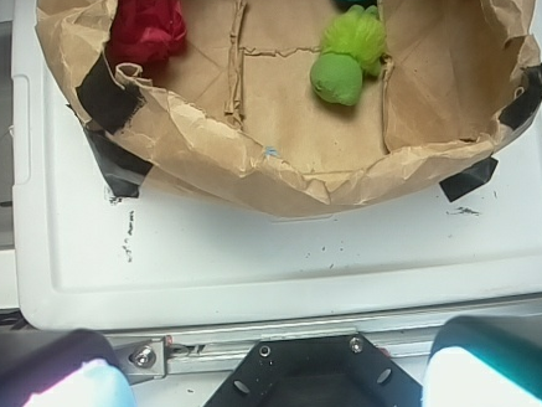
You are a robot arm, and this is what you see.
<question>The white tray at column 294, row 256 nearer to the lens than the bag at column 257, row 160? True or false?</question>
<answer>false</answer>
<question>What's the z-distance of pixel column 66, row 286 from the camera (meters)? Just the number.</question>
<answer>0.287</answer>
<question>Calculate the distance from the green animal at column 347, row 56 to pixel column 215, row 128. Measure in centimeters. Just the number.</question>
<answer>14.1</answer>
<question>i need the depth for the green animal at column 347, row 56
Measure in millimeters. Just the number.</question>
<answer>271</answer>
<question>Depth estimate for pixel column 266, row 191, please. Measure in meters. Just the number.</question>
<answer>0.173</answer>
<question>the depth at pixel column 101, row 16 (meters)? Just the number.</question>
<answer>0.196</answer>
